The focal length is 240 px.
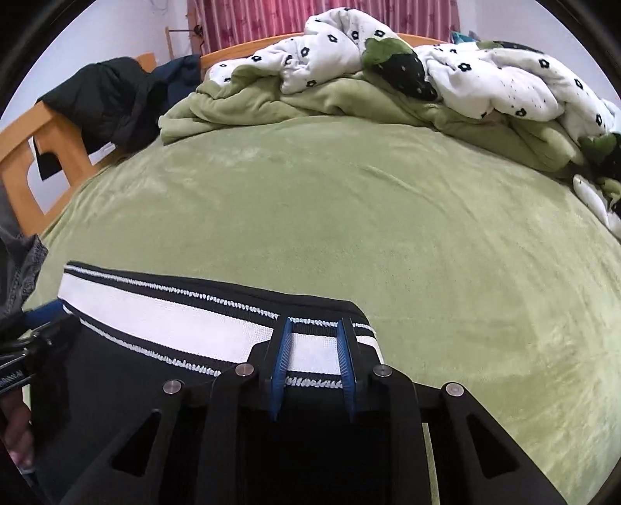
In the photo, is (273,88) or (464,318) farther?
(273,88)

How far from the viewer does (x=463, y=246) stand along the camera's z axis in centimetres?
19.4

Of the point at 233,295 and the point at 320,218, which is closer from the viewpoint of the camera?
the point at 233,295

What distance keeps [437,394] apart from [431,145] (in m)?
0.407

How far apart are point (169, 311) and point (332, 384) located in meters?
0.099

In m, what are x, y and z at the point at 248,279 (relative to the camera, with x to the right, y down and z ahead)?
(-0.053, 0.012, 0.190)

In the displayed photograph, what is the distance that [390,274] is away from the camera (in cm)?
18.2

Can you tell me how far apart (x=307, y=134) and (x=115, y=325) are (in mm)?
419

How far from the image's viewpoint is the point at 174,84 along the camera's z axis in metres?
0.576

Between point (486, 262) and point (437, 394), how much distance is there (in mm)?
165

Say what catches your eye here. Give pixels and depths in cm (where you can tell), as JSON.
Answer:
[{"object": "waistband", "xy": [155, 311], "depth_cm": 11.9}, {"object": "grey garment", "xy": [19, 264]}]

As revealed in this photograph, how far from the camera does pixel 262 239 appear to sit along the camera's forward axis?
0.220m

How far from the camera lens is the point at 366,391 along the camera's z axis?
73mm

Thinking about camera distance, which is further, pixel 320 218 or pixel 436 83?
pixel 436 83

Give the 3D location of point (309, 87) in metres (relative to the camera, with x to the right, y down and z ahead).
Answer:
(-0.011, -0.404, 0.437)

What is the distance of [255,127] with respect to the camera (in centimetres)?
47.6

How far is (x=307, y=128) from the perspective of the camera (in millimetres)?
420

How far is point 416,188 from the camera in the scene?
256 millimetres
